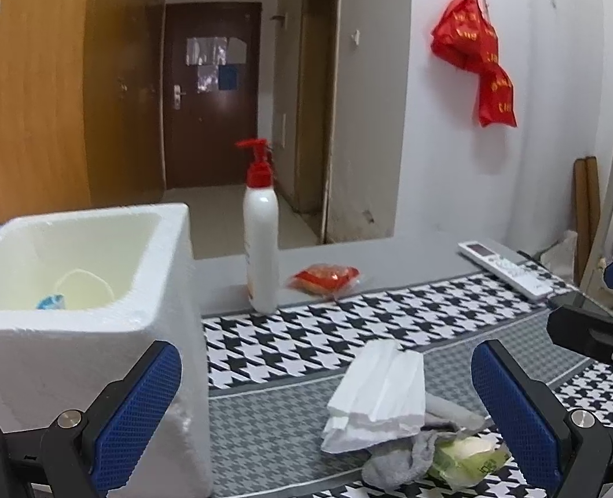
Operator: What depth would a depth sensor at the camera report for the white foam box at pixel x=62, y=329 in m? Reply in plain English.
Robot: From the lens, the white foam box at pixel x=62, y=329 is about 0.123 m away.
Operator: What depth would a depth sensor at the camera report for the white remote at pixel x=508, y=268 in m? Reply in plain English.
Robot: From the lens, the white remote at pixel x=508, y=268 is about 0.490 m away.
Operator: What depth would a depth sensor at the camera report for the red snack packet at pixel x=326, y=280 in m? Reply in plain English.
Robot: From the lens, the red snack packet at pixel x=326, y=280 is about 0.454 m away.
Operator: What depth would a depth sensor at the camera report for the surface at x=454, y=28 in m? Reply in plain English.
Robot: From the lens, the surface at x=454, y=28 is about 1.123 m away.
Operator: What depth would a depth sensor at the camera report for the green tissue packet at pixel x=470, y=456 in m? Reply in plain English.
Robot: From the lens, the green tissue packet at pixel x=470, y=456 is about 0.187 m away.
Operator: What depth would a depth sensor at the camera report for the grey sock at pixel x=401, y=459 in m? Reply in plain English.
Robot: From the lens, the grey sock at pixel x=401, y=459 is about 0.201 m away.
